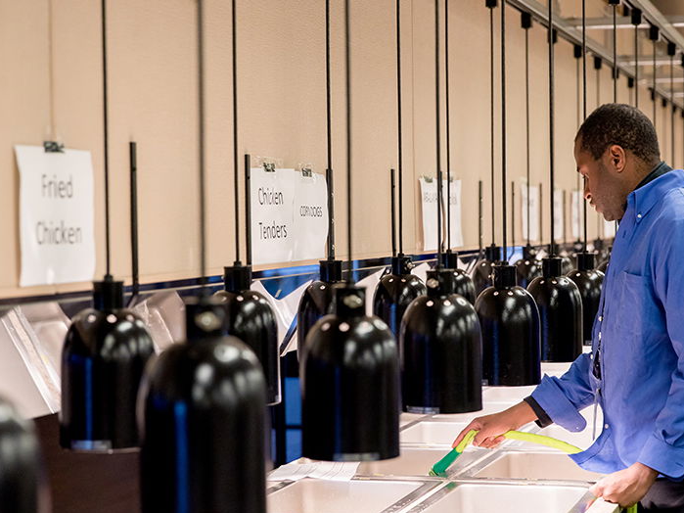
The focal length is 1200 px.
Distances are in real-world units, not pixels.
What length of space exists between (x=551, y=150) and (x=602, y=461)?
945mm

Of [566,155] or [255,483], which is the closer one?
[255,483]

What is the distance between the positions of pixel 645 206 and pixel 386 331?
1.61 meters

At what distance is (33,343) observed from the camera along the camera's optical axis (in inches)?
81.3

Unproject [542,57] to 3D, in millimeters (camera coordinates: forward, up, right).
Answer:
(5474, 914, 921)

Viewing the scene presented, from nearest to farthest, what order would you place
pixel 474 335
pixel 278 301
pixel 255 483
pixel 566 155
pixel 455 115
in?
pixel 255 483 → pixel 474 335 → pixel 278 301 → pixel 455 115 → pixel 566 155

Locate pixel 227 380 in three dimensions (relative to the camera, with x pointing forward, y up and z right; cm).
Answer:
(118, -12, -11)

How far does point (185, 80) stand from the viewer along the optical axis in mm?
2512

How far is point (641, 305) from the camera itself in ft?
9.45

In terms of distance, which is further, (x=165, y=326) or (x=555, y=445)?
(x=555, y=445)

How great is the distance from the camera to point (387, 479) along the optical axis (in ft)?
10.9

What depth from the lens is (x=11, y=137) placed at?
78.0 inches

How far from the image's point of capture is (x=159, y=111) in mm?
2425

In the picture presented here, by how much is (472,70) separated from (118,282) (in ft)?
10.4

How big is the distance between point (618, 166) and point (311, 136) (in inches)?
31.4

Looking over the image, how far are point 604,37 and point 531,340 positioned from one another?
4.90 meters

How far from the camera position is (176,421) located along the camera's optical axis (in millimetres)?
1178

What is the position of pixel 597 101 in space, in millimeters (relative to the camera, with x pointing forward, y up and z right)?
(5736, 748, 1232)

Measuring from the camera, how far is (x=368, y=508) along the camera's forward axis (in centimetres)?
325

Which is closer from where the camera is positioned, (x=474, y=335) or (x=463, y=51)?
(x=474, y=335)

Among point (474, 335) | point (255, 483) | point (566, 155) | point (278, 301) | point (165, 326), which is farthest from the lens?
point (566, 155)

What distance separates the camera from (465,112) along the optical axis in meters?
4.39

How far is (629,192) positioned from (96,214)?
56.8 inches
